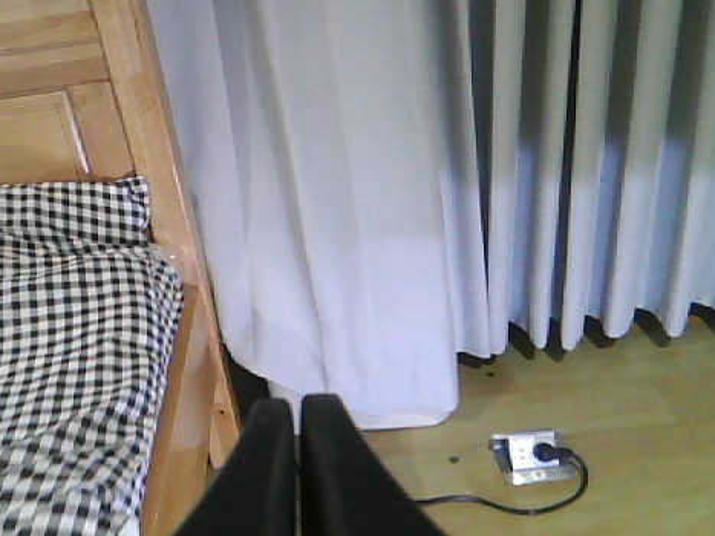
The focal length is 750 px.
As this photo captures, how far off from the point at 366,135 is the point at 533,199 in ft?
1.31

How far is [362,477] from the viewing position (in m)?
0.09

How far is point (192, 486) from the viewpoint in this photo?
99.9cm

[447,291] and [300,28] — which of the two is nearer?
[300,28]

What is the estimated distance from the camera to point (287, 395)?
1353 millimetres

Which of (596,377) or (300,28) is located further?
(596,377)

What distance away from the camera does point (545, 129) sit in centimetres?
135.3

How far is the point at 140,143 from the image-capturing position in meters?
1.08

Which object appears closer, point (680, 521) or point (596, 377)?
point (680, 521)

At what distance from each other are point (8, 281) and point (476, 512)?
831 millimetres

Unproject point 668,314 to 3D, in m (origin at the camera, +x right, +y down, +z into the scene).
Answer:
(0.617, 0.093, 1.595)

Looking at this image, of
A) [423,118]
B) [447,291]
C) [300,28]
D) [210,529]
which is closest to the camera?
[210,529]

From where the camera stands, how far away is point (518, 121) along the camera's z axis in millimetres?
1351

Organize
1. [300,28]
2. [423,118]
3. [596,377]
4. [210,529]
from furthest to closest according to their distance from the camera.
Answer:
[596,377] > [423,118] > [300,28] > [210,529]

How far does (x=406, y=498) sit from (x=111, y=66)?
3.438 feet

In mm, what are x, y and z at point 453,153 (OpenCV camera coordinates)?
(168, -199, 1347)

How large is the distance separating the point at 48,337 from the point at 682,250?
1.17 meters

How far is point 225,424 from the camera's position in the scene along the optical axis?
53.29 inches

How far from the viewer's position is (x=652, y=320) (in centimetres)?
169.2

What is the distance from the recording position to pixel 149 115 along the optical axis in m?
1.06

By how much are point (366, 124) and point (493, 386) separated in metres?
0.64

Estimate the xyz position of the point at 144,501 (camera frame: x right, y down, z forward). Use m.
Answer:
(-0.226, 0.248, 0.795)

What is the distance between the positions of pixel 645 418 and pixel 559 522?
0.996 feet
